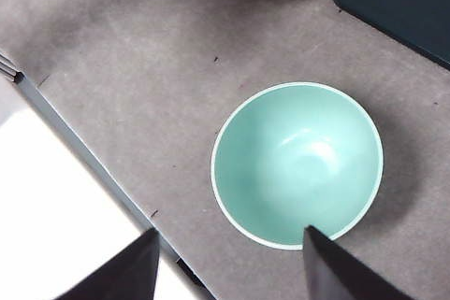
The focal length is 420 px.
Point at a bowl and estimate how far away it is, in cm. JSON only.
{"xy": [297, 160], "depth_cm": 34.5}
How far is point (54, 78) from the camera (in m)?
0.478
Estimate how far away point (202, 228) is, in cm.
36.0
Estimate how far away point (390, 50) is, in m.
0.353
